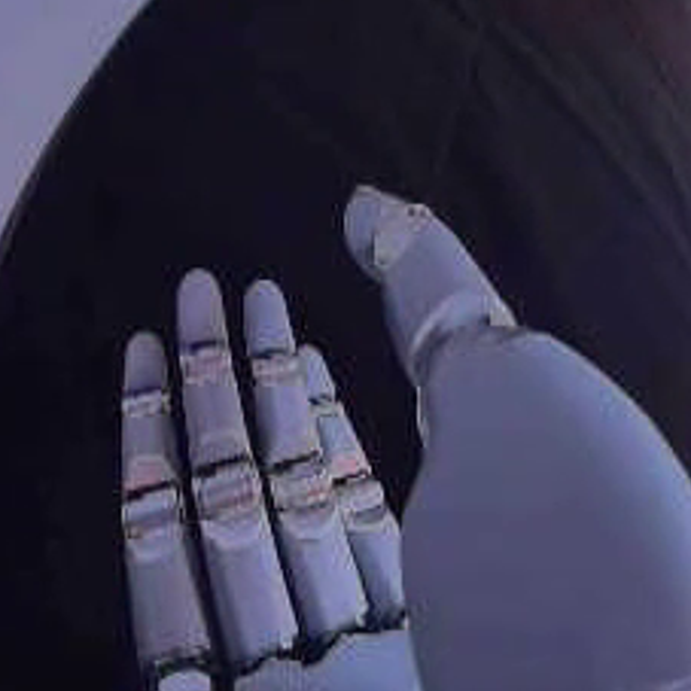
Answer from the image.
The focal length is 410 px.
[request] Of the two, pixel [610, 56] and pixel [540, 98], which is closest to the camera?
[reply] pixel [540, 98]
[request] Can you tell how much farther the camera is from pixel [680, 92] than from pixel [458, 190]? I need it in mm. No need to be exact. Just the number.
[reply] 476
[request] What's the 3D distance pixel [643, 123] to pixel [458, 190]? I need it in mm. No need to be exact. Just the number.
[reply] 862
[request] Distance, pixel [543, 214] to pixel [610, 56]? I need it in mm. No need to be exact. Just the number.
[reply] 666
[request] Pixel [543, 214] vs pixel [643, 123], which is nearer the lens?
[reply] pixel [543, 214]
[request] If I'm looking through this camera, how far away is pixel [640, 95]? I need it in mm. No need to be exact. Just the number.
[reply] 1031
